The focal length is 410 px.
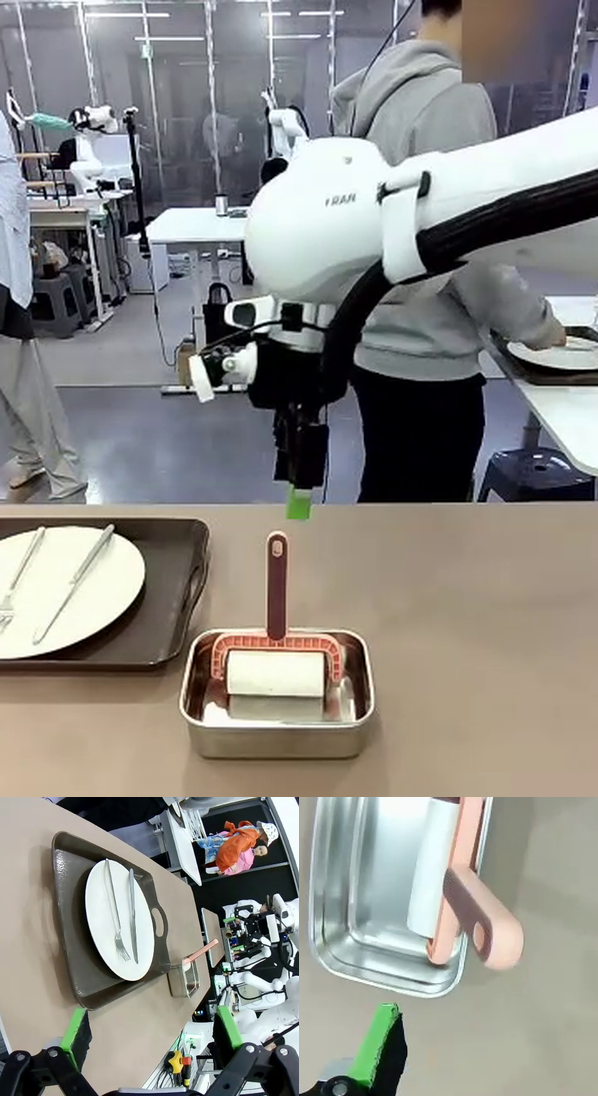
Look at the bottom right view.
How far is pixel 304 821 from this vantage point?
35.0cm

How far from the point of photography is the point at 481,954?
7.22 inches

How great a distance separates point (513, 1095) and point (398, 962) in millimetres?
182

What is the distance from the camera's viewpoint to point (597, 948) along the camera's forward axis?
0.32m

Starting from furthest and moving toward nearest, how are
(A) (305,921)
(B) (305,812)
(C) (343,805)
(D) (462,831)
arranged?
(A) (305,921)
(B) (305,812)
(C) (343,805)
(D) (462,831)

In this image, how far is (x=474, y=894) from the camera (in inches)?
8.35

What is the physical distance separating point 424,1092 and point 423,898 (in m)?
0.23

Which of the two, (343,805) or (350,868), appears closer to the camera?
(343,805)

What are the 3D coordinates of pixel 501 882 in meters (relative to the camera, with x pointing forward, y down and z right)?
(0.325, -0.052, 0.042)

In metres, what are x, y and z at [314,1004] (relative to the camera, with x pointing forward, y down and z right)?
(0.415, 0.061, -0.142)

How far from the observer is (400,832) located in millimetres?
332

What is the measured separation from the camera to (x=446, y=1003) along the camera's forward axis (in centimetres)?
37.6

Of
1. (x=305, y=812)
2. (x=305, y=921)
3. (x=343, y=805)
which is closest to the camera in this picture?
(x=343, y=805)

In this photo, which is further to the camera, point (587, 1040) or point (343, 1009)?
point (343, 1009)

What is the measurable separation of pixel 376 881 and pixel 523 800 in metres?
0.14

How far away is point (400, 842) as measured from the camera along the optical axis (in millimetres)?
335

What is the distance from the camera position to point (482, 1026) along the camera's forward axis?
37.6 cm

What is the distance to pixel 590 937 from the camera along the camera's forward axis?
32.3cm

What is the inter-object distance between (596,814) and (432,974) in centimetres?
17.9

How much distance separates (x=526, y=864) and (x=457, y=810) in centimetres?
7.9

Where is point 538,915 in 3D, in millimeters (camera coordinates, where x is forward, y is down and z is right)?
(327, -26, 73)

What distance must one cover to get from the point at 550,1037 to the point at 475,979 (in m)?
0.09

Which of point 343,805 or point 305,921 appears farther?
point 305,921
